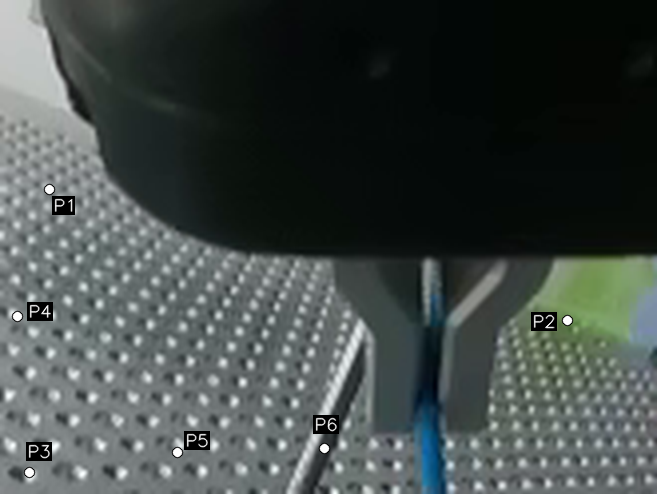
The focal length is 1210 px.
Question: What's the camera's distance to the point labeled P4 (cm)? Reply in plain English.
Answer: Depth: 40.7 cm.

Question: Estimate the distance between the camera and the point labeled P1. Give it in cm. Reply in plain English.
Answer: That's 56.2 cm.

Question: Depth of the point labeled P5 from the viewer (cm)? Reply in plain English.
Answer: It's about 35.9 cm away.

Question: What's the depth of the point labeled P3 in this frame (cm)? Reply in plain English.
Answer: Close to 31.2 cm.

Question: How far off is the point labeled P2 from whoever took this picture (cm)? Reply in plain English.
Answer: It's roughly 71.5 cm from the lens.

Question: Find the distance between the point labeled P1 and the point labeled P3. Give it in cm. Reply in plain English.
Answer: The distance is about 26.8 cm.

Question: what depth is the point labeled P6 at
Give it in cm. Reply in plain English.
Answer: I'd say 32.9 cm.

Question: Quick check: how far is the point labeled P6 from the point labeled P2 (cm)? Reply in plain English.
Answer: Around 41.2 cm, point to point.

